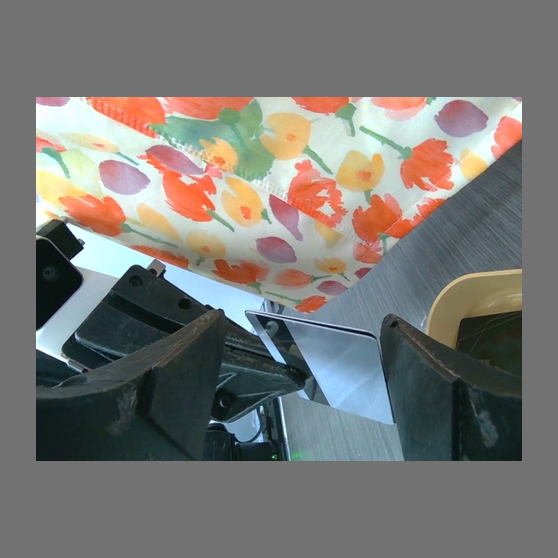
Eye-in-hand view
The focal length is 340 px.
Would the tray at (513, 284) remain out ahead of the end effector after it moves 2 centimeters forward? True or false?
True.
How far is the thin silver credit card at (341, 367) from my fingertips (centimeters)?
Approx. 2.7 centimeters.
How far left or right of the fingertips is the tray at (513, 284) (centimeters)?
11.9 centimeters right.
